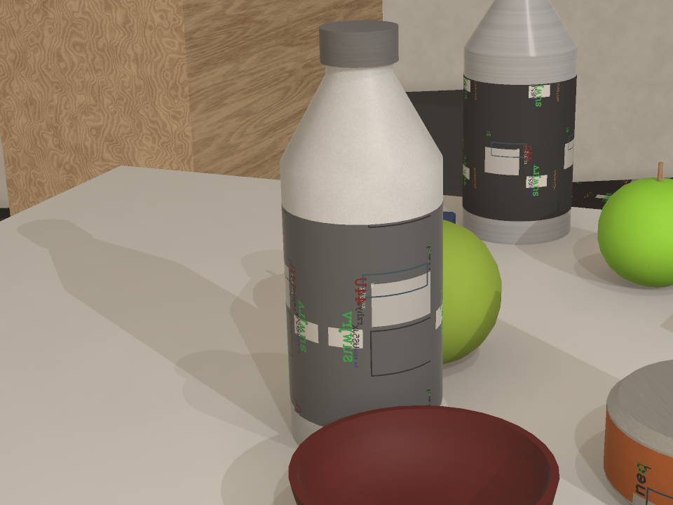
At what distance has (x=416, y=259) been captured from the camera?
44.8 cm

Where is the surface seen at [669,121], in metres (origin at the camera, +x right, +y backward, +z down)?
(1.115, -3.951, -0.438)

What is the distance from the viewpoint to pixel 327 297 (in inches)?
17.69

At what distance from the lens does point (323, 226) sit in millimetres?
440

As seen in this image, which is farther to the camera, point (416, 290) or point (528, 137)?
point (528, 137)

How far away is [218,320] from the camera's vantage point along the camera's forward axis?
0.61 m

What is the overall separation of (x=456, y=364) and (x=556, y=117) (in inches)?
8.03

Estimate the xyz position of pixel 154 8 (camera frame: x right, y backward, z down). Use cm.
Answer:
(-24.4, -158.2, -32.8)

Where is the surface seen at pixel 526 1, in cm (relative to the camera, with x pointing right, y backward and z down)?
(11.0, -68.5, -14.6)

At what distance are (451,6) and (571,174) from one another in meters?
3.15

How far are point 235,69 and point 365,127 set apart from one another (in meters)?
1.31

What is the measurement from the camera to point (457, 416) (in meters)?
0.45

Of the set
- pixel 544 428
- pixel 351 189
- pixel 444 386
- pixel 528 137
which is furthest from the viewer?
pixel 528 137

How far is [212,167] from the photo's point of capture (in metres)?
1.69

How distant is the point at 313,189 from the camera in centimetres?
43.8

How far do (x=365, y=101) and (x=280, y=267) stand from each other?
0.869 ft

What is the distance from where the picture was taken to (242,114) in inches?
69.20

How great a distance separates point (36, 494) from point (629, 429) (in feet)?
0.74

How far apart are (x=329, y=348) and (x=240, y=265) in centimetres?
24.6

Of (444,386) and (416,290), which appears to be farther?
(444,386)

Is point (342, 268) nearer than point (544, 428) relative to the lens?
Yes

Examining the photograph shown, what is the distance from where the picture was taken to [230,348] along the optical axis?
1.906 ft

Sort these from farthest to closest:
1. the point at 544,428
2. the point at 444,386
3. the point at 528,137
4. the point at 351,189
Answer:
the point at 528,137
the point at 444,386
the point at 544,428
the point at 351,189
